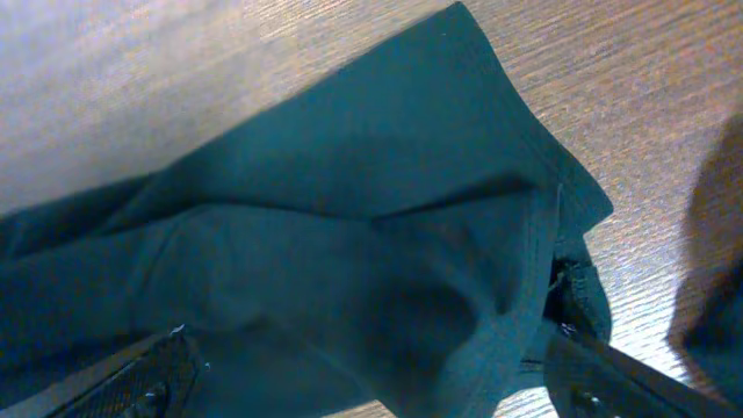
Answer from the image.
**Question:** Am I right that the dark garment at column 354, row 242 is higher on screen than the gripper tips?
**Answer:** yes

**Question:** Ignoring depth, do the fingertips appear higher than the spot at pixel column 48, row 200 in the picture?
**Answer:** no

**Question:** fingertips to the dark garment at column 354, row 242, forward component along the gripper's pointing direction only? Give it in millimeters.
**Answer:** 80 mm

